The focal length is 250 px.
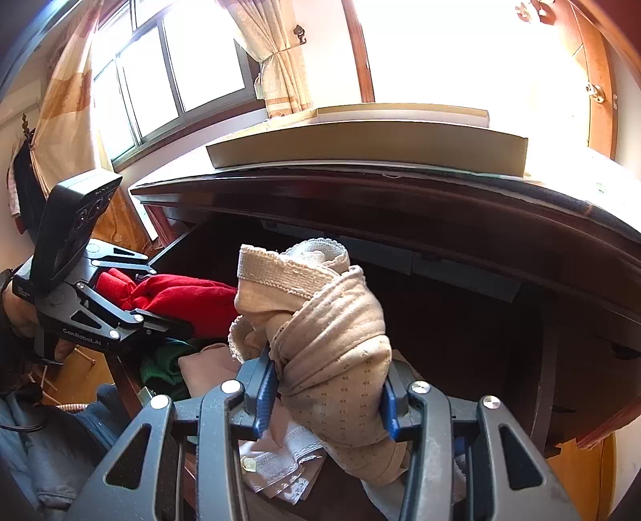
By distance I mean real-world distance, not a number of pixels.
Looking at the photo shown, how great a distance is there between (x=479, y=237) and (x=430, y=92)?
4.230 ft

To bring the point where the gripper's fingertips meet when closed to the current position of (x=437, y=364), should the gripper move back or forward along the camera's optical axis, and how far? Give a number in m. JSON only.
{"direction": "forward", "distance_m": 0.066}

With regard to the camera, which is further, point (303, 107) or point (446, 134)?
point (303, 107)

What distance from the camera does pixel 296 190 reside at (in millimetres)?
178

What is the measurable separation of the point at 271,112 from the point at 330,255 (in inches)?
47.65

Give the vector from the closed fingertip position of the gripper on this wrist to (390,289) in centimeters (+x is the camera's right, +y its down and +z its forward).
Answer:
(7.4, -2.1, 14.2)

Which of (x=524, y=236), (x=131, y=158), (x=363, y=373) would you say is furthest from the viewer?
(x=131, y=158)

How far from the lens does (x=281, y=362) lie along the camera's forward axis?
9.1 cm

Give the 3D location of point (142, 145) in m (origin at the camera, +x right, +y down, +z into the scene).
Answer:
(-1.345, -0.970, 1.264)

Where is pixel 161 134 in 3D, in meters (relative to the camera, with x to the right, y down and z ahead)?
(-1.115, -0.973, 1.211)

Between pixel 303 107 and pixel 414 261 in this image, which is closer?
pixel 414 261

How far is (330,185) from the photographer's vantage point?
0.157 meters

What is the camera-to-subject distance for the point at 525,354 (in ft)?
0.549

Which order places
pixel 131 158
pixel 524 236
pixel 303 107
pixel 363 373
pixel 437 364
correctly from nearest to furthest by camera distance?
pixel 363 373
pixel 524 236
pixel 437 364
pixel 303 107
pixel 131 158

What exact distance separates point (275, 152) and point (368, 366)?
18.7 centimetres

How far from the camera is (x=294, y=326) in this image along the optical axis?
86 mm

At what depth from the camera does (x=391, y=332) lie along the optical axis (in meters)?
0.229

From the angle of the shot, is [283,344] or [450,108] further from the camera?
[450,108]

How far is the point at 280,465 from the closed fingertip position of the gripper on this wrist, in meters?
0.099

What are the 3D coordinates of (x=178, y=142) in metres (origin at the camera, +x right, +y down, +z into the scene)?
(-0.910, -0.840, 1.187)

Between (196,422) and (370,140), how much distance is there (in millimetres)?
178

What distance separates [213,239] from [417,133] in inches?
11.87

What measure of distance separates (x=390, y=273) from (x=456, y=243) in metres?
0.160

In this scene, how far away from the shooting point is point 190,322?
149 mm

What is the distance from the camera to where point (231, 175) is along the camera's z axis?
0.207m

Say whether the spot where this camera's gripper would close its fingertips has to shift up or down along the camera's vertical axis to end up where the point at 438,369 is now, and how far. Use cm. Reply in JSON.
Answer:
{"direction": "down", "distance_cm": 4.7}

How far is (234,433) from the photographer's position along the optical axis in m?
0.060
